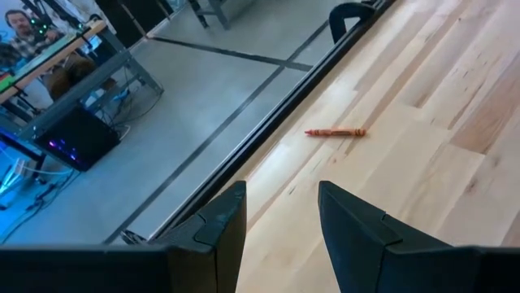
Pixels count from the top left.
> If the camera were centred on the reddish-orange crayon seen at (338, 131) and should pan to centre the black frame rail seen at (212, 185), which pan direction would be an error, right or left?
right
> Which of the reddish-orange crayon seen at (338, 131) or the black frame rail seen at (212, 185) survives longer if the picture is cropped upward from its bottom?
the reddish-orange crayon
